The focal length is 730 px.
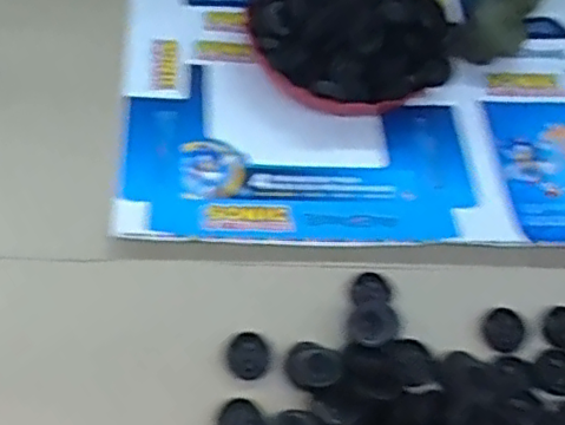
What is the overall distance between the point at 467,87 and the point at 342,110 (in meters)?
0.171

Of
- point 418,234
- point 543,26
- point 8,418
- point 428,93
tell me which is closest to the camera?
point 8,418

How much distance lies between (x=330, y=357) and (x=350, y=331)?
0.039m

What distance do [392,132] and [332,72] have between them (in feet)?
0.356

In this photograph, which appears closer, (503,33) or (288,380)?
(288,380)

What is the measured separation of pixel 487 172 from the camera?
2.769 feet

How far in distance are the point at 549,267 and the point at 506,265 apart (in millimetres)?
42

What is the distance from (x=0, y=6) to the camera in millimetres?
1123

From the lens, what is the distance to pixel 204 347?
0.672 meters

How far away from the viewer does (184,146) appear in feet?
2.613

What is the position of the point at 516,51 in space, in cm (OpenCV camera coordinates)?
(28.7, -19.9, 93.8)

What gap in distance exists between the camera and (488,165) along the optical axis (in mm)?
851

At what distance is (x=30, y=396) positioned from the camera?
0.635 m

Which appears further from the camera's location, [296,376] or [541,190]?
[541,190]

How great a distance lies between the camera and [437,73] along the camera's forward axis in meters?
0.854

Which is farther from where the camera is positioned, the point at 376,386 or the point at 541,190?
the point at 541,190

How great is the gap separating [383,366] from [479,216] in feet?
0.727

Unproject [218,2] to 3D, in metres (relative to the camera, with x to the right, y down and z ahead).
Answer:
(-0.081, -0.264, 0.925)

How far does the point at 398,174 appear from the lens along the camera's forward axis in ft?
2.665

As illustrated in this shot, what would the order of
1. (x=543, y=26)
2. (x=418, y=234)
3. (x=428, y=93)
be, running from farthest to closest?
(x=543, y=26), (x=428, y=93), (x=418, y=234)

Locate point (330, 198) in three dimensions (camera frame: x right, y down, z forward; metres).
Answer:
(0.051, -0.014, 0.788)

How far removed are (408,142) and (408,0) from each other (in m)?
0.171

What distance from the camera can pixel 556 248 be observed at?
767 mm
